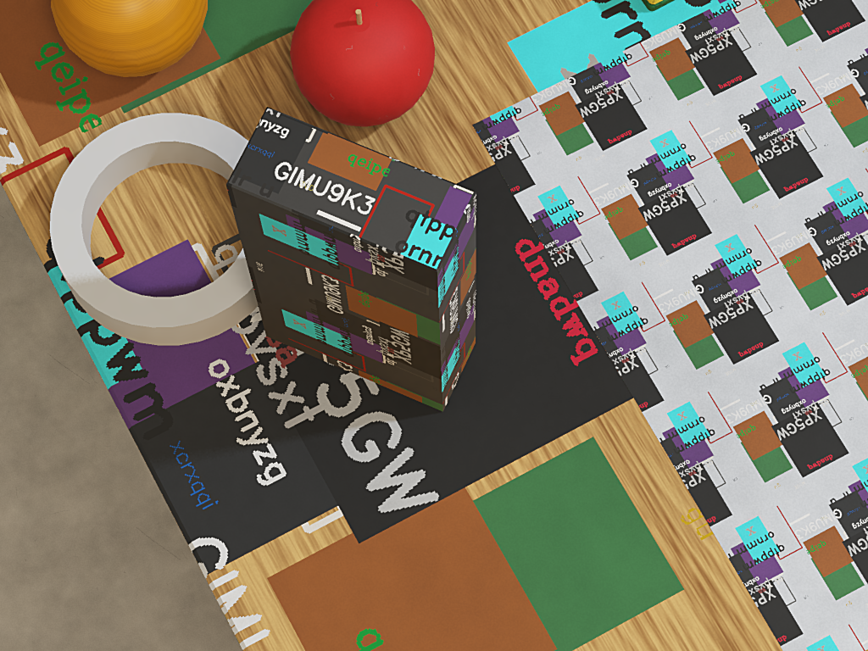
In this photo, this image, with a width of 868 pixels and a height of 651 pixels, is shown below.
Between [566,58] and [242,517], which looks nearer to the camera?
[242,517]

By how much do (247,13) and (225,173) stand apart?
87 millimetres

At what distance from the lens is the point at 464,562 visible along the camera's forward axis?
0.933 metres

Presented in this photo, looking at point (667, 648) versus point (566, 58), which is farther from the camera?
point (566, 58)

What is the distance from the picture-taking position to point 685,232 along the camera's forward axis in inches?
38.74

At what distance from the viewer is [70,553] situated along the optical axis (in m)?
1.910

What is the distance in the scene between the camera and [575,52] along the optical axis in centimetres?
101.6

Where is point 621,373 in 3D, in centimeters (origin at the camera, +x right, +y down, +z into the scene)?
(8.4, 2.1, 96.1)

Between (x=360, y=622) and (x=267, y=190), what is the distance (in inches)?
8.50

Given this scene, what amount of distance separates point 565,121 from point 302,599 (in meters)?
0.256

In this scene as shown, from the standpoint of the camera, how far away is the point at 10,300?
1.993 m

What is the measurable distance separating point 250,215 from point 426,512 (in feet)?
0.591

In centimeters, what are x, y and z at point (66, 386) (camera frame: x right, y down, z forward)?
(-33.6, 5.6, 196.3)

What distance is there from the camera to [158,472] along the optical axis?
0.949 m

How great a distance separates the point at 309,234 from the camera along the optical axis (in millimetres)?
819

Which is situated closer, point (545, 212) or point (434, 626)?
point (434, 626)

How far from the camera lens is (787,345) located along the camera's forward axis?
3.164 feet

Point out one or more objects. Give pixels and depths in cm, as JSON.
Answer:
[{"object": "box", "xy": [358, 256], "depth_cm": 81.8}]
